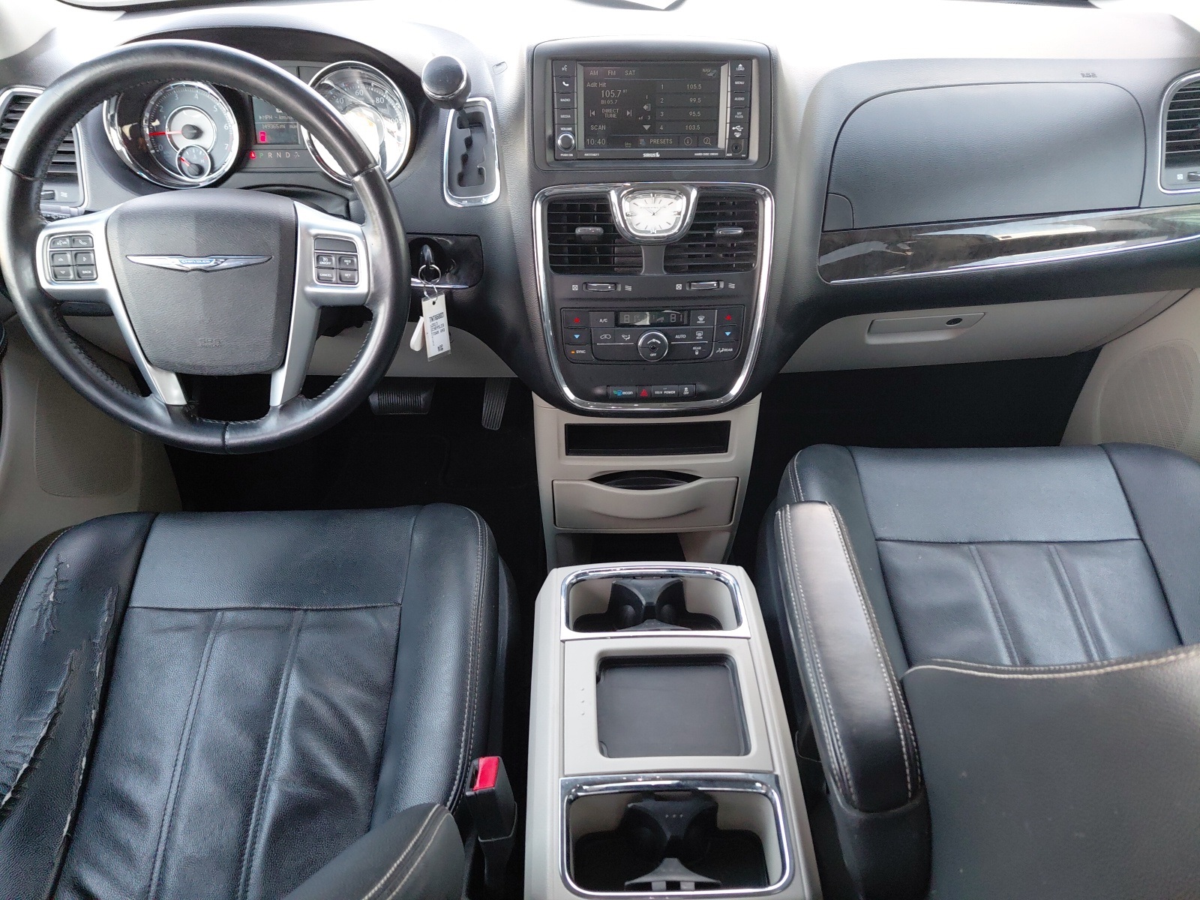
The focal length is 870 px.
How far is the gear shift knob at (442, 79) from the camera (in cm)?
85.2
